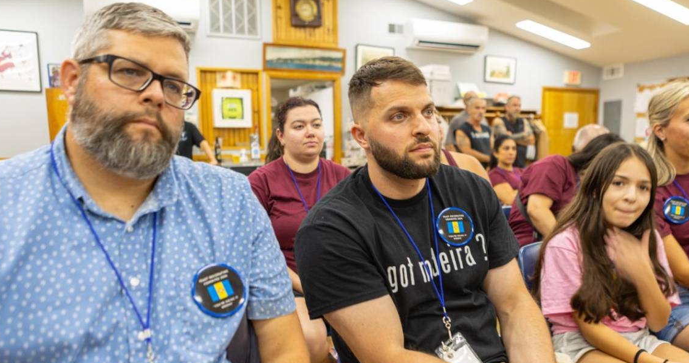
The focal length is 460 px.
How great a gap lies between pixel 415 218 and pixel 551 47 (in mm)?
8697

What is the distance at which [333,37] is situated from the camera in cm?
737

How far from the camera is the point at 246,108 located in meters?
6.98

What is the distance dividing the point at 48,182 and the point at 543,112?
30.4 feet

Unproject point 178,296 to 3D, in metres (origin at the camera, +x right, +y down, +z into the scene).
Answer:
(-0.35, 0.24, 0.99)

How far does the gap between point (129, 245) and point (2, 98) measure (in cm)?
640

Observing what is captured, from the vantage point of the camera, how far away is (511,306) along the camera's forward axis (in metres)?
1.40

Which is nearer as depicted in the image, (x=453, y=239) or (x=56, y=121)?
(x=453, y=239)

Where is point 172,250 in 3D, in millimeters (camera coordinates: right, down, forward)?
(-373, 149, 1020)

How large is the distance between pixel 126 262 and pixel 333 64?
6.72 meters

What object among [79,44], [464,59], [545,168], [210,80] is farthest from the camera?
[464,59]

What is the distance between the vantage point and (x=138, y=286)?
97 centimetres

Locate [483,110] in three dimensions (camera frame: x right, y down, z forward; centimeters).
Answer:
(174, -89, 567)

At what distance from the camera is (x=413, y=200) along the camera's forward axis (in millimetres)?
1415

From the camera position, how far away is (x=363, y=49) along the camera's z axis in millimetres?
7582

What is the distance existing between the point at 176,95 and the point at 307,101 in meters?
1.63

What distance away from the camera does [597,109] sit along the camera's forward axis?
30.8ft

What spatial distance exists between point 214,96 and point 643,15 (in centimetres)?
646

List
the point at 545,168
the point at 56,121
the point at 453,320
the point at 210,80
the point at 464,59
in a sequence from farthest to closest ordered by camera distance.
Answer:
the point at 464,59 > the point at 210,80 > the point at 56,121 > the point at 545,168 > the point at 453,320

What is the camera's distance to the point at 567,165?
96.4 inches

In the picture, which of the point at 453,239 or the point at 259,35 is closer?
the point at 453,239

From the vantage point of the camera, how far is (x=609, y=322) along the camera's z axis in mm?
1585

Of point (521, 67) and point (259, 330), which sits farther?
point (521, 67)
